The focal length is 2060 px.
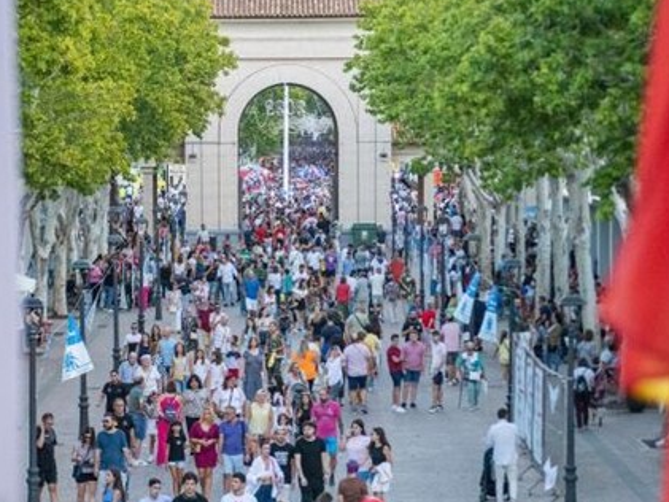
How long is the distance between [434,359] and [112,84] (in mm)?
11489

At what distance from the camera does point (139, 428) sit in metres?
28.3

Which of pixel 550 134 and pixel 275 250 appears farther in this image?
pixel 275 250

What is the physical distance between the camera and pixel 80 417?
31232 millimetres

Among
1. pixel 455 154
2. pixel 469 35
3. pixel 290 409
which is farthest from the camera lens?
pixel 455 154

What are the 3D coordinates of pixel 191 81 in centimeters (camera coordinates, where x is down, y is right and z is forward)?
(-566, -479, 6881)

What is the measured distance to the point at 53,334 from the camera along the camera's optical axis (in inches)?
1795

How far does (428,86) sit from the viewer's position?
51.9 meters

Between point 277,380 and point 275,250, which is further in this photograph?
point 275,250

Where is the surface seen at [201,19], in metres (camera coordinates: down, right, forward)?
(-8.08, -4.66, 71.81)

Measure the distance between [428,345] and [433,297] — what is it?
42.7 feet

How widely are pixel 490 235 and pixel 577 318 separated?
2470 centimetres

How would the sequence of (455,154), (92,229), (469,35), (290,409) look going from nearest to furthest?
(290,409), (469,35), (455,154), (92,229)

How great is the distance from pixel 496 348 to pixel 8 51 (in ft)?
129

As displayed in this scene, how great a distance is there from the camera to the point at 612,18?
26.4 m

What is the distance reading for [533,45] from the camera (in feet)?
90.1

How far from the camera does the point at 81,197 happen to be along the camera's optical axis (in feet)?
170

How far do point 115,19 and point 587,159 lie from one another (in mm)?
17812

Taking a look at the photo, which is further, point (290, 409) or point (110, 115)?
point (110, 115)

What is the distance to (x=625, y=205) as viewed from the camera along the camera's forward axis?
34718 mm

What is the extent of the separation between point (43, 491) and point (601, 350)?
1267cm

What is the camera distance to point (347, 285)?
43411 mm

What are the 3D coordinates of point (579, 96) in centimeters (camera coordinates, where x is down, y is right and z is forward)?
(-200, 316, 2675)
